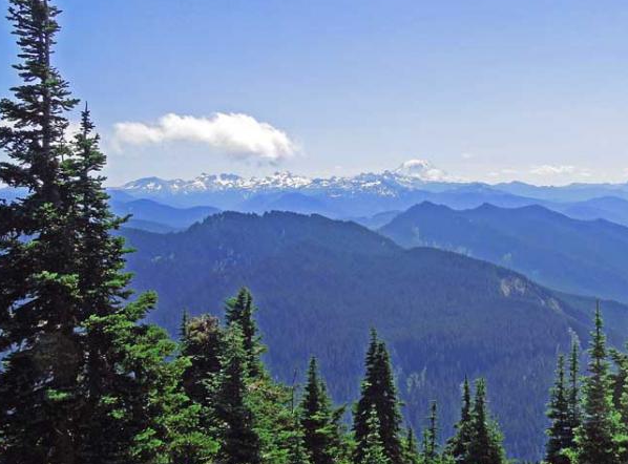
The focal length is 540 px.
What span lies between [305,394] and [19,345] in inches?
902

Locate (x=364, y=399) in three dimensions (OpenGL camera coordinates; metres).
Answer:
(4.19, -13.79, -44.69)

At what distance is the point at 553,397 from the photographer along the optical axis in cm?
3475

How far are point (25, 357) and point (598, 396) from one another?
19.0 metres

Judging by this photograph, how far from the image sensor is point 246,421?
733 inches

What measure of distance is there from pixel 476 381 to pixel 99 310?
28.9 m

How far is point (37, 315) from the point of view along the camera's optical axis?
1466cm

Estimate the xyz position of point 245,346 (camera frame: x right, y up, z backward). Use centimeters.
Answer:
(-456, -763, -3603)

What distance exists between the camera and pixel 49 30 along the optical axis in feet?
51.7

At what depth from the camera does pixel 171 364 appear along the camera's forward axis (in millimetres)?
15689

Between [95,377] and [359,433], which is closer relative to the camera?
[95,377]

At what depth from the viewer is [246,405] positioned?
61.1ft

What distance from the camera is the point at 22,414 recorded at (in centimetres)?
1371

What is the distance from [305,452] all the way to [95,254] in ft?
59.9

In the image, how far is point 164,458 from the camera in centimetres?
1460

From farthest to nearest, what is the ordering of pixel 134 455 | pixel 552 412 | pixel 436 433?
pixel 436 433
pixel 552 412
pixel 134 455

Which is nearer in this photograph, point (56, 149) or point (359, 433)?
point (56, 149)

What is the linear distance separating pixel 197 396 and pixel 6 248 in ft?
61.4

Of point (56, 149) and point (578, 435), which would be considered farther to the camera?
point (578, 435)

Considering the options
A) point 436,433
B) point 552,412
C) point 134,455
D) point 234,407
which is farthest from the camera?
point 436,433

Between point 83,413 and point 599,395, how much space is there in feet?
57.5

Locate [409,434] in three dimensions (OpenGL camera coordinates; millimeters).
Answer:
(9052, -19261, -51682)

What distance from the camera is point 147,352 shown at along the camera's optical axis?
1462cm
